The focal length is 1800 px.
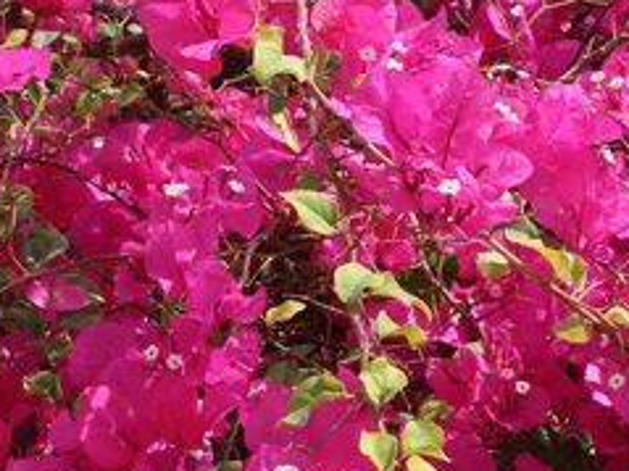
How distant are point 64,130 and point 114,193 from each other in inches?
4.0

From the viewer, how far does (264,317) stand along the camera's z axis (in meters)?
1.05

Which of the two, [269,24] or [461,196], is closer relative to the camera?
[461,196]

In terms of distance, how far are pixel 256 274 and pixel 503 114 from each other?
0.62 feet

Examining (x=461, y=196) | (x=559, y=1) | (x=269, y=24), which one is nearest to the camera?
(x=461, y=196)

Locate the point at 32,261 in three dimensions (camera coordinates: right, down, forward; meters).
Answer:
(-0.17, 0.02, 1.09)

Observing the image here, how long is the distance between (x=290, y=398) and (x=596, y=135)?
0.24 meters

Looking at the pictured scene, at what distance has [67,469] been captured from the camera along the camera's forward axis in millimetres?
1000

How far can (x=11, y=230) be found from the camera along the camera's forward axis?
42.8 inches

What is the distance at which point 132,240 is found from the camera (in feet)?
3.64

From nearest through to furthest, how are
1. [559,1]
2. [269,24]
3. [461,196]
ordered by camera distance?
[461,196]
[269,24]
[559,1]

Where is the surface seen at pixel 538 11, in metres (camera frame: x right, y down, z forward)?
(0.15, -0.15, 1.23)

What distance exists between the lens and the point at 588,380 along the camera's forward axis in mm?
974

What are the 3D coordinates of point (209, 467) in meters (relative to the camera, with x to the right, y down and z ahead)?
(-0.06, 0.13, 0.99)

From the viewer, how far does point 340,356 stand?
1080 mm

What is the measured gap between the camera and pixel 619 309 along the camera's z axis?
0.94 metres

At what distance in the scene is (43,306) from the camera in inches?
42.5

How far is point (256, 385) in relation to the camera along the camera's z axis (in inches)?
38.5

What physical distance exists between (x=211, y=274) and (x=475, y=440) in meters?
0.19

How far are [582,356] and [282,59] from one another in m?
0.24

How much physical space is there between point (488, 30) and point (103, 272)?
1.27 ft

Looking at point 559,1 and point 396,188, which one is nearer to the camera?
point 396,188
